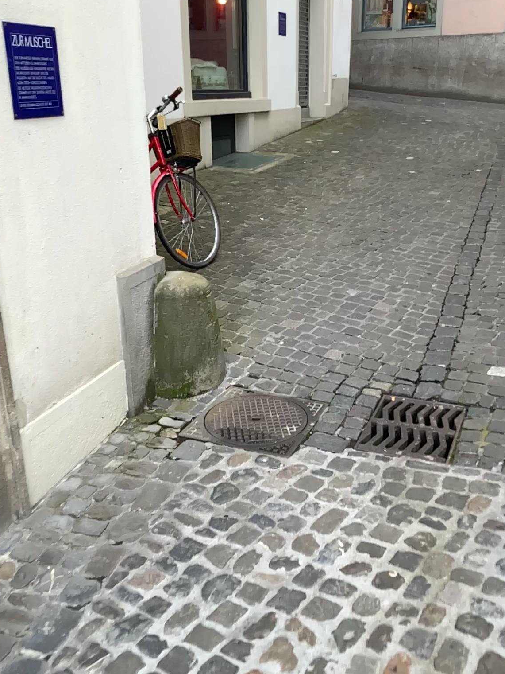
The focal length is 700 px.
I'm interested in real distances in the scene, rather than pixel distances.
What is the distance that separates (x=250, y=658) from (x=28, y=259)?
1448 mm

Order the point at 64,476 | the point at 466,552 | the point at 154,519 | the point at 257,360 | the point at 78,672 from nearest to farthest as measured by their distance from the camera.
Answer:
1. the point at 78,672
2. the point at 466,552
3. the point at 154,519
4. the point at 64,476
5. the point at 257,360

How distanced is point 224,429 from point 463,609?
1362 millimetres

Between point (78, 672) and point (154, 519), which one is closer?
point (78, 672)

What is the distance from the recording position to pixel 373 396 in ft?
10.8

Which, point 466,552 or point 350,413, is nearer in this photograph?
point 466,552

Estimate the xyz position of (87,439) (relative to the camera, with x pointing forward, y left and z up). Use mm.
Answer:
(2867, 666, -416)

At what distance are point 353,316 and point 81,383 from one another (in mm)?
1883

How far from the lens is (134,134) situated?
3.06 metres

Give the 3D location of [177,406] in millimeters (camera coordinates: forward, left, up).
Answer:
(3250, 344, -320)

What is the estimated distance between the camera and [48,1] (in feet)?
7.83

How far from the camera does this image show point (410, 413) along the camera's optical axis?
314 cm

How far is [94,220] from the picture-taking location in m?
2.77

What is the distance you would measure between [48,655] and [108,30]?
221 cm

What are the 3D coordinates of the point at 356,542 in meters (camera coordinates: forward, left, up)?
(2.28, -0.34, -0.68)

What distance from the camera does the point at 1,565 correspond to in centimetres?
227

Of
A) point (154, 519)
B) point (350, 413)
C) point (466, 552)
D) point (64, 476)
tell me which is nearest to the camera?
point (466, 552)

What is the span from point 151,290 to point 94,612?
1.55 meters

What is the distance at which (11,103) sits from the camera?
225cm

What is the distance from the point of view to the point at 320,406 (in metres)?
3.22

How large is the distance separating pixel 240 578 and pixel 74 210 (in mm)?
1442

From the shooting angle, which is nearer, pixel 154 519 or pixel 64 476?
pixel 154 519

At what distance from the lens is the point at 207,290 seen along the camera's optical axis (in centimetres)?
371
